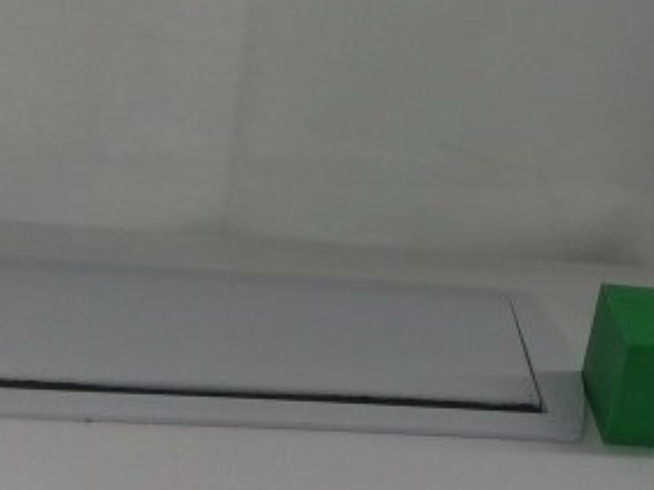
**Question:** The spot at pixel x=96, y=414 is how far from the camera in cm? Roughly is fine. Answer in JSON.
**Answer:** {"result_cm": 42}

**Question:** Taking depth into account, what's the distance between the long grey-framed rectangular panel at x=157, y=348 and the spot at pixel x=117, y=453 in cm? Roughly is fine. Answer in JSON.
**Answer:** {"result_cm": 7}

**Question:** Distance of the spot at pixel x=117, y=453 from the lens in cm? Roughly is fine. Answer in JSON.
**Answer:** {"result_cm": 41}

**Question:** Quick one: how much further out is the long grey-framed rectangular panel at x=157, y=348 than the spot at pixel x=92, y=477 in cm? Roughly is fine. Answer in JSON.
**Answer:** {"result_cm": 7}

